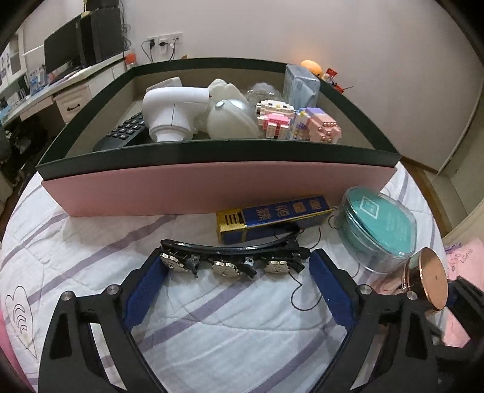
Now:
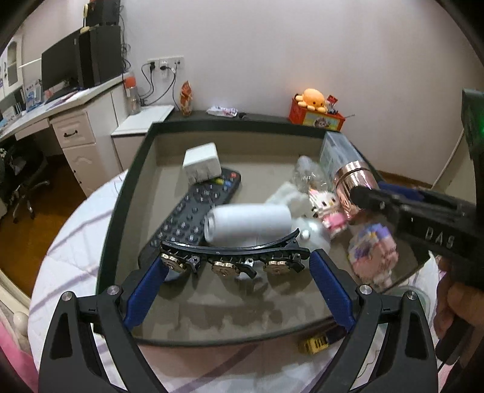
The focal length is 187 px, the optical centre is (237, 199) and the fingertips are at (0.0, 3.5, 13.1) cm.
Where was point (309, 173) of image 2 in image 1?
[264, 92]
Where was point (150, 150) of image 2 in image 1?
[126, 86]
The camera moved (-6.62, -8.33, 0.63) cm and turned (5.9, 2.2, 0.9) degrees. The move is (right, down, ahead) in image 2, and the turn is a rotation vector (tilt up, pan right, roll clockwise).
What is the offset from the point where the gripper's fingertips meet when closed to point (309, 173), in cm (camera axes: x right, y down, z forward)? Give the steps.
In image 1: (264, 92)
Lens distortion: too large to triangulate
Estimated depth ≈ 21.5 cm
Right of the camera ≈ 8.8 cm
Down from the camera ≈ -3.2 cm
Offset = (right, down, depth) - fingertips = (8.8, -3.2, 21.5) - (0.0, 3.5, 13.1) = (8.8, -6.7, 8.4) cm
Between the fingers? no
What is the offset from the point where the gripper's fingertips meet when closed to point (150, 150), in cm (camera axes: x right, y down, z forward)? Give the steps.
In image 1: (126, 86)
Lens distortion: too large to triangulate
Estimated depth ≈ 20.2 cm
Right of the camera ≈ -10.4 cm
Down from the camera ≈ -5.8 cm
Offset = (right, down, depth) - fingertips = (-10.4, -5.8, 20.2) - (0.0, 3.5, 13.1) = (-10.4, -9.3, 7.1) cm
Between the fingers? no
